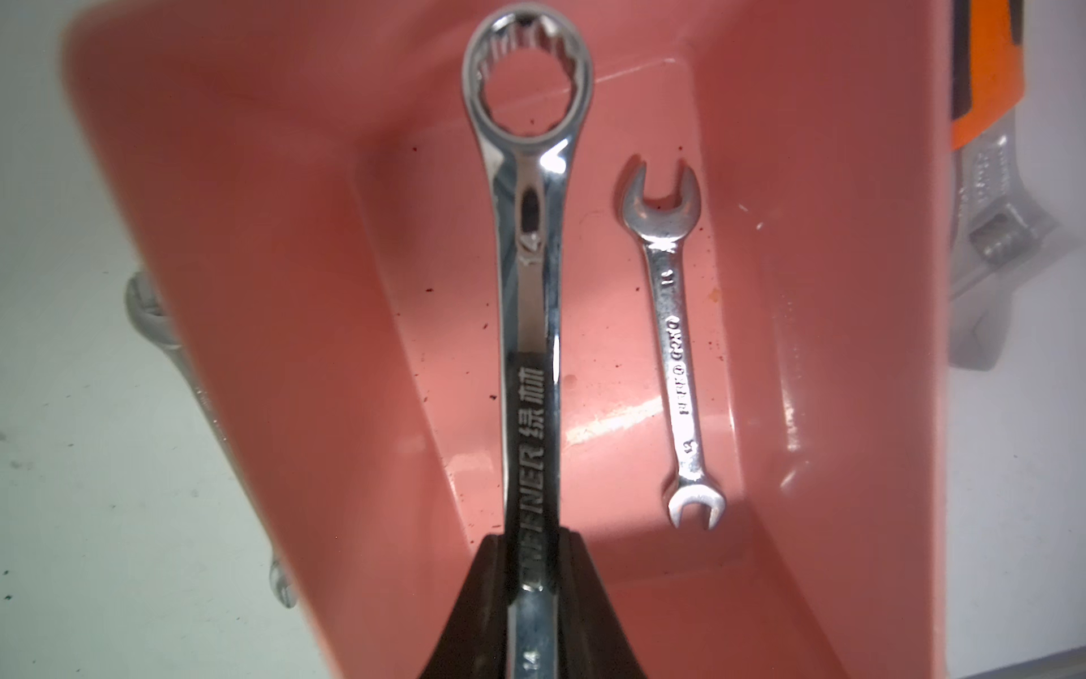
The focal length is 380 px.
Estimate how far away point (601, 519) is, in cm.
18.1
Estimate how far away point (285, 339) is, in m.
0.106
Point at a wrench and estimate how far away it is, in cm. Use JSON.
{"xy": [662, 227], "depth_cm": 14.4}
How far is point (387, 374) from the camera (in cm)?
14.8
